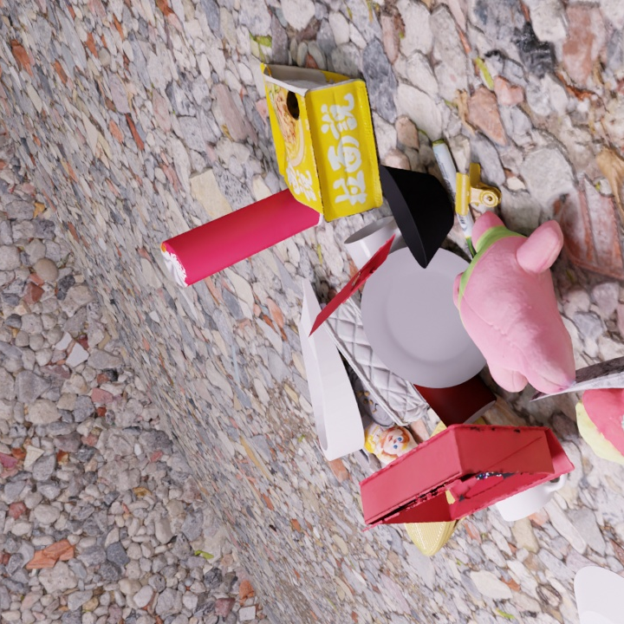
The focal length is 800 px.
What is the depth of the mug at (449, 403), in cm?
102.8
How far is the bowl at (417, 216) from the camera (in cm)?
88.5
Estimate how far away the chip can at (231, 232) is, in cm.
111.0
